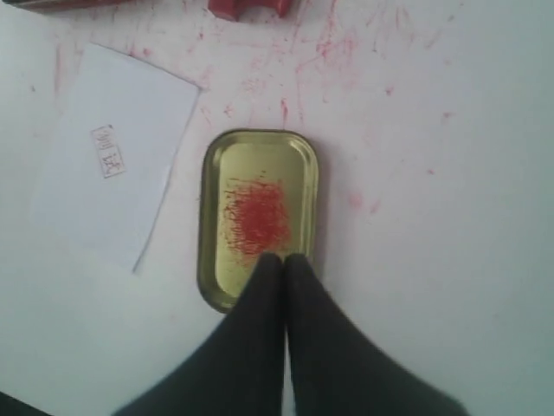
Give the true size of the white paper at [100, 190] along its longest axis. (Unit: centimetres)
15.2
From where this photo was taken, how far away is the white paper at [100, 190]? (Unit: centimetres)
33.6
